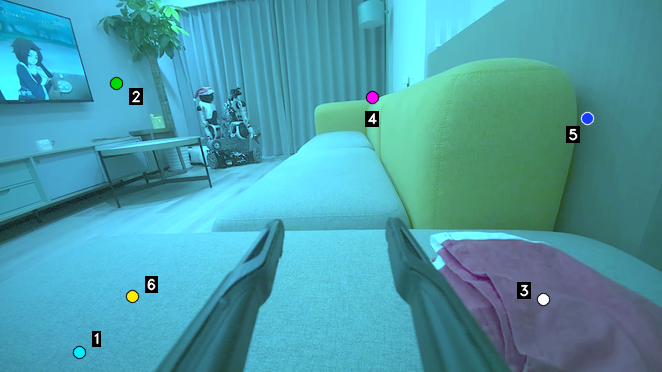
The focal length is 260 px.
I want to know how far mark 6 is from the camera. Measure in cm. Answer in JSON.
{"result_cm": 33.2}
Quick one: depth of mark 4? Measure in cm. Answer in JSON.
{"result_cm": 358.1}
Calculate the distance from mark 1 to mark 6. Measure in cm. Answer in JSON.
{"result_cm": 8.6}
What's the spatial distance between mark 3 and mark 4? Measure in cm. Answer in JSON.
{"result_cm": 378.2}
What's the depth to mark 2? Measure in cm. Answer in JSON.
{"result_cm": 262.8}
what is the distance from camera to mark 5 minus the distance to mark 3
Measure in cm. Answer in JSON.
{"result_cm": 31.3}
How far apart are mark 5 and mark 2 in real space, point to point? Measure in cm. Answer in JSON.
{"result_cm": 370.8}
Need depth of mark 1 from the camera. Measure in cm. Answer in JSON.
{"result_cm": 25.4}
